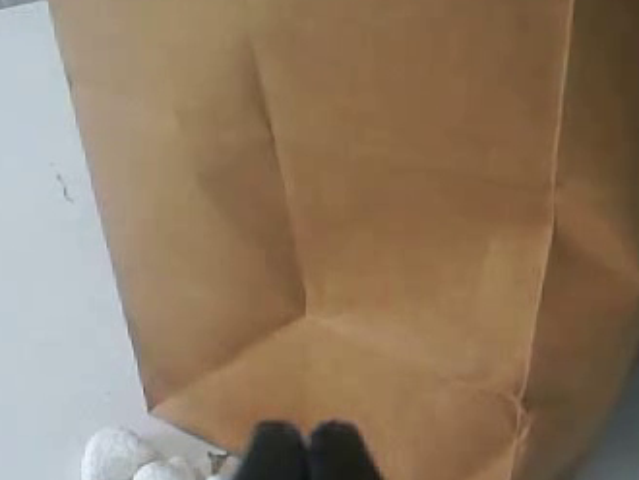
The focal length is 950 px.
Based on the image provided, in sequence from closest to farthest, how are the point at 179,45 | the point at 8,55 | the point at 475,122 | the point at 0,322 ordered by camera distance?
the point at 475,122, the point at 179,45, the point at 0,322, the point at 8,55

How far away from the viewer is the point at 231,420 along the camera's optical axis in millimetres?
300

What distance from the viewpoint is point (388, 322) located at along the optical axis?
23.8 centimetres

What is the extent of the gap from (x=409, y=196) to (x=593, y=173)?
39 millimetres

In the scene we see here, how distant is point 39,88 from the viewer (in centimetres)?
57.2

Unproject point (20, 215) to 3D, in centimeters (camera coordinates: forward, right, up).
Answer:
(45.6, -14.4, 1.2)

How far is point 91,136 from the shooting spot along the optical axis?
24.6cm

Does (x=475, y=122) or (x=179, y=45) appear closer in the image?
(x=475, y=122)

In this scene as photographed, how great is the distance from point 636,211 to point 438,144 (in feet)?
0.155

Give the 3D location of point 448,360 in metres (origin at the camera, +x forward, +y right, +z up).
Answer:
(0.234, 0.031, -0.030)

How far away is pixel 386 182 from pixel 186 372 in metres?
0.116

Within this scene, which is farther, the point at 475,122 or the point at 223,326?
the point at 223,326

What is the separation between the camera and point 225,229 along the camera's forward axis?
0.244 metres

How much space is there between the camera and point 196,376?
295mm

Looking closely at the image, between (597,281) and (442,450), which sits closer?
(597,281)

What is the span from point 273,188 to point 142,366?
0.343 feet

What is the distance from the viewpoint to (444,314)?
0.744 feet

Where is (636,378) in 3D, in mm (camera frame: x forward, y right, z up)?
(345, 113, -49)

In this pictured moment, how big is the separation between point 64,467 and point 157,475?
1.35 inches

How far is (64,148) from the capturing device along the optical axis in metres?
0.507

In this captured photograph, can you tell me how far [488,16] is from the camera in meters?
0.175

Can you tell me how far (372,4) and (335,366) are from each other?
0.362 ft

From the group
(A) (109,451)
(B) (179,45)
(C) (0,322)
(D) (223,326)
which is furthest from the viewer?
(C) (0,322)
